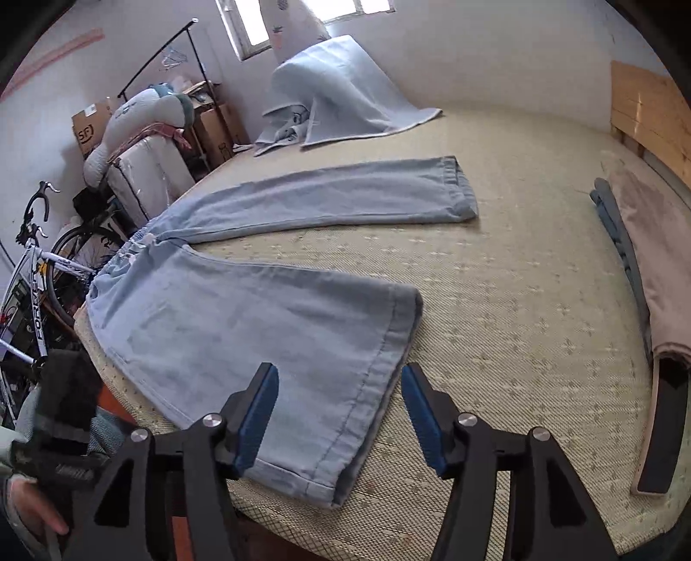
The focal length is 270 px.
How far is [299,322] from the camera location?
30.6cm

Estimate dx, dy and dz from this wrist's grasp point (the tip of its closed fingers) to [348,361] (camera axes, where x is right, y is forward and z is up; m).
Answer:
(0.006, 0.125, -0.030)

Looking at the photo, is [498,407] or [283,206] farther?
[283,206]

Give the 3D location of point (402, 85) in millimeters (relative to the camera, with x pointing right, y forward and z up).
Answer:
(310, 1006, 1059)

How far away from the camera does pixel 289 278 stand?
0.358 metres

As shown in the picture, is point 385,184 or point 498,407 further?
point 385,184

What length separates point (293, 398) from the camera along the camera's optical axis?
9.43 inches

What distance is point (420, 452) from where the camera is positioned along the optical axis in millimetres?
180

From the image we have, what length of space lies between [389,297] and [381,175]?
31.3 cm

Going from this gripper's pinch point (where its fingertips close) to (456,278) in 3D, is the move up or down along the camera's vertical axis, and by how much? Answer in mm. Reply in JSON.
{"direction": "up", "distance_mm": 56}

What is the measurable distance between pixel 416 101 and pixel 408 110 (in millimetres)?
211

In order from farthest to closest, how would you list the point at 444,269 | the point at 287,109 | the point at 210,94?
the point at 210,94 > the point at 287,109 > the point at 444,269

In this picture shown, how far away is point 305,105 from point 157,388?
115.9 centimetres

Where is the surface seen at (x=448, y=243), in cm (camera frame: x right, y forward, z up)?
(14.5, 33.5, 6.9)

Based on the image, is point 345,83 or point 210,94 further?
point 210,94

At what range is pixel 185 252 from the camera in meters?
0.488

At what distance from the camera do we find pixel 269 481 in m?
0.184

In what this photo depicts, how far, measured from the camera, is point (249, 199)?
0.595 m

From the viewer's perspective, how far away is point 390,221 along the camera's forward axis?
1.280 ft

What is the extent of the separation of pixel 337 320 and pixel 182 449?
0.769 ft

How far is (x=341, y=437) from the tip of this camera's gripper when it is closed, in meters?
0.113

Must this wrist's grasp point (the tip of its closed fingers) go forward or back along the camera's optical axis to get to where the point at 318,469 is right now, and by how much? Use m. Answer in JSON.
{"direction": "forward", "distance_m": 0.054}

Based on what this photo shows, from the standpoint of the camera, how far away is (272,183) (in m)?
0.619

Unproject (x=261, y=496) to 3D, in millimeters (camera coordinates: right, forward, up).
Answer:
(-72, 179, -182)

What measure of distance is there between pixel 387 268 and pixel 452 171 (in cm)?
28.5

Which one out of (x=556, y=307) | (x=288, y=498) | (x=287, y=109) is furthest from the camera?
(x=287, y=109)

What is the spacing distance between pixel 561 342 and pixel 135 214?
1635mm
